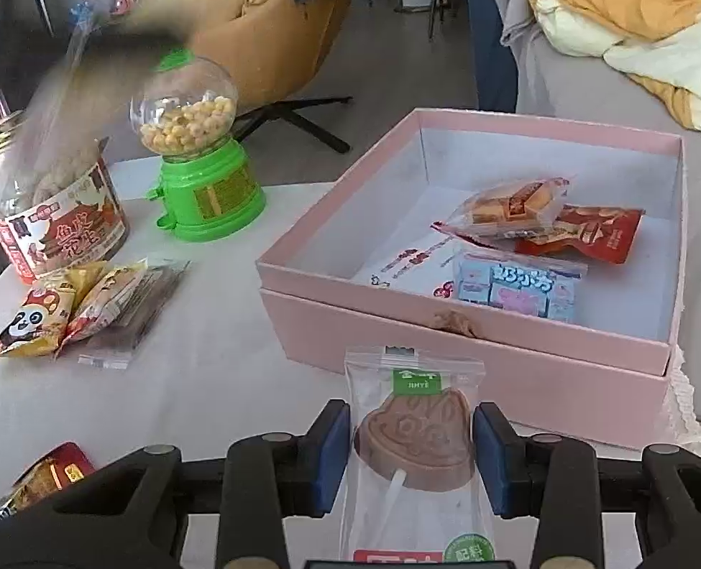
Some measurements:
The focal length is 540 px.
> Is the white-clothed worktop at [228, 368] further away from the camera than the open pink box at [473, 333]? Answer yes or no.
Yes.
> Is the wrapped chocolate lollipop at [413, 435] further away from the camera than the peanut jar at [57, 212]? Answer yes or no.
No.
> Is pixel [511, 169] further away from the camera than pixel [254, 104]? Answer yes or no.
No.
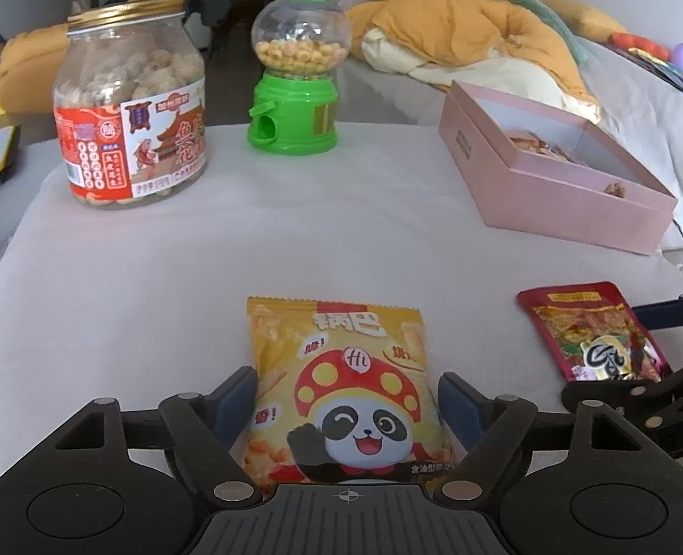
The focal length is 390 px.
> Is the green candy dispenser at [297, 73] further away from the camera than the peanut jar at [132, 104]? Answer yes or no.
Yes.
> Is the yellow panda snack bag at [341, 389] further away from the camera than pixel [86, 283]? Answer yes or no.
No.
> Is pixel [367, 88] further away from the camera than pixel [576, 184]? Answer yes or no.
Yes.
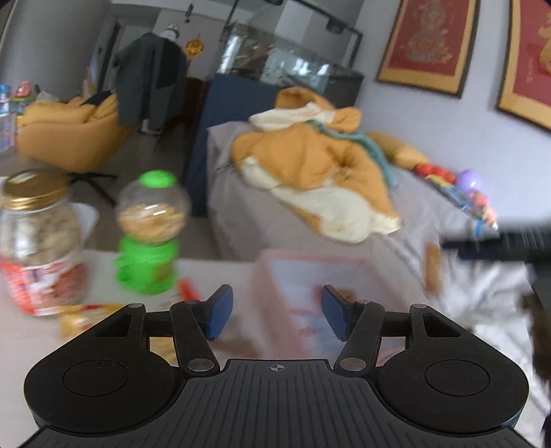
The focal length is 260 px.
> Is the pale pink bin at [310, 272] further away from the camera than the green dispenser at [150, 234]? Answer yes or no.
Yes.
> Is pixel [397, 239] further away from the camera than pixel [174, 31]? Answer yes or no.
No.
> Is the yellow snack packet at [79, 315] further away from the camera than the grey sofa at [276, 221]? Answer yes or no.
No.
